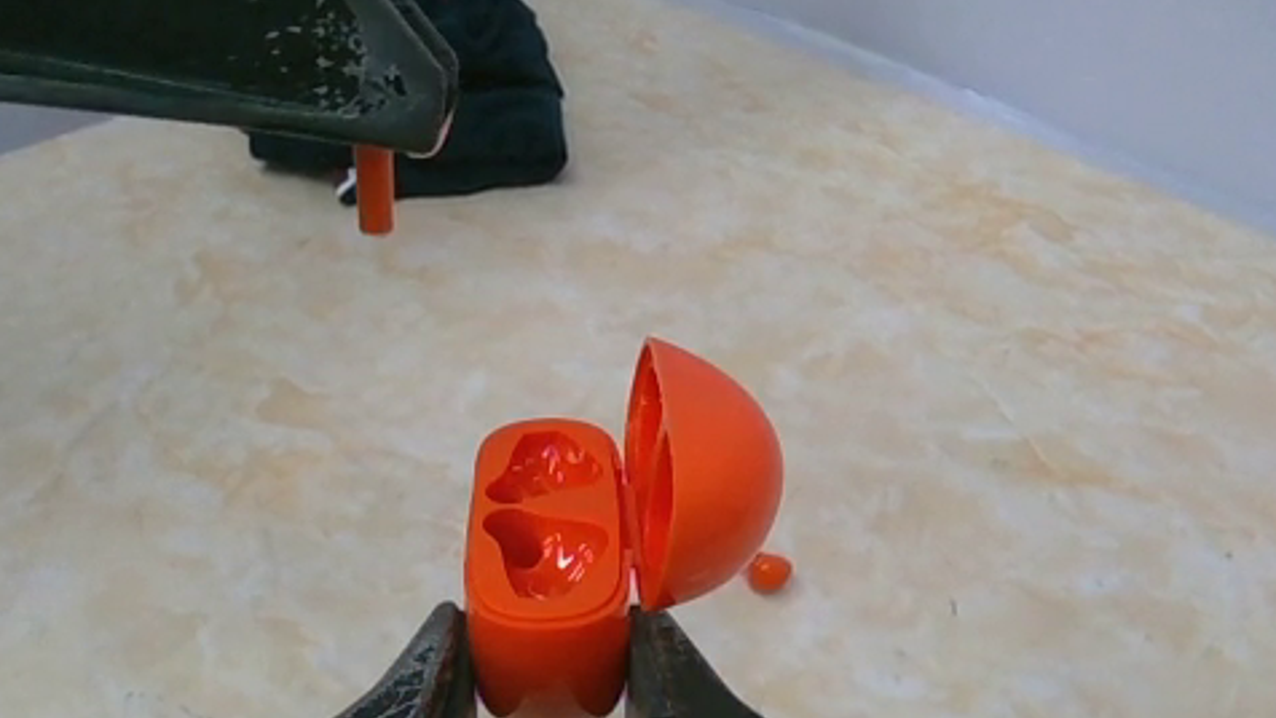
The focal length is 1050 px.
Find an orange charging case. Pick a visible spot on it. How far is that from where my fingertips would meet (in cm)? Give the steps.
Where the fingertips would meet: pixel (565, 628), depth ≈ 14.9 cm
Orange charging case: pixel (674, 510), depth ≈ 11.8 cm
Forward = object depth − fingertip depth = 11.8 − 14.9 = -3.1 cm
Right of the fingertips ≈ 1.3 cm
Down from the fingertips ≈ -1.7 cm
Straight-line distance = √(forward² + right² + down²) = √((-3.1)² + 1.3² + (-1.7)²) = 3.8 cm
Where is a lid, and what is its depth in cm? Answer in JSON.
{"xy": [703, 456], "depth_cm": 12.2}
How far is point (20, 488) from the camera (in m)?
0.411
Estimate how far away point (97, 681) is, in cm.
34.6
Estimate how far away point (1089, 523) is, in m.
0.396
